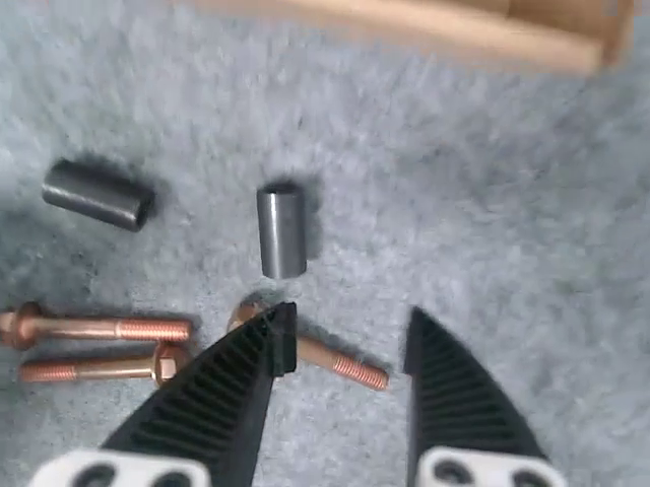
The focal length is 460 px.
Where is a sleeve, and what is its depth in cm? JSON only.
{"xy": [281, 230], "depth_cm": 17.0}
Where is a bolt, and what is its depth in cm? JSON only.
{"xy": [340, 366], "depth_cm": 19.9}
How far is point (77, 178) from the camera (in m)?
0.165
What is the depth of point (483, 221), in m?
0.187
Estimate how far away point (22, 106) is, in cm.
17.0
